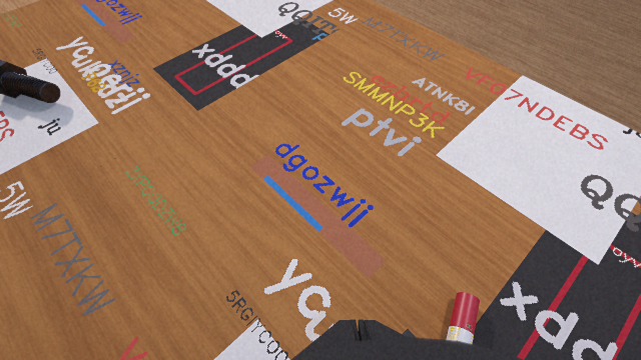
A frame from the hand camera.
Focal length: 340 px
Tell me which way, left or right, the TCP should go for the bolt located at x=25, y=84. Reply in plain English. With respect to the fingers, the bolt located at x=25, y=84 is located on the left.
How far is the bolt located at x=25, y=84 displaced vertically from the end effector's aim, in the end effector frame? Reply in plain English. Measured in the wrist cam image, the bolt located at x=25, y=84's vertical distance from the end effector's aim line is 0.101 metres up.
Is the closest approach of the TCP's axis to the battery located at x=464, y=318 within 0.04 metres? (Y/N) N.
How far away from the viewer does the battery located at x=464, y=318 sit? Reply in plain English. The distance between the lens and the battery located at x=464, y=318 is 0.207 metres.
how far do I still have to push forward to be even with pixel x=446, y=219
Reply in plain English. The remaining forward travel before the fingers are even with pixel x=446, y=219 is 0.161 metres.
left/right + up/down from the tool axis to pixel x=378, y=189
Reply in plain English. To point right at pixel x=378, y=189, I need to shift 0.035 metres to the right and 0.011 metres up.
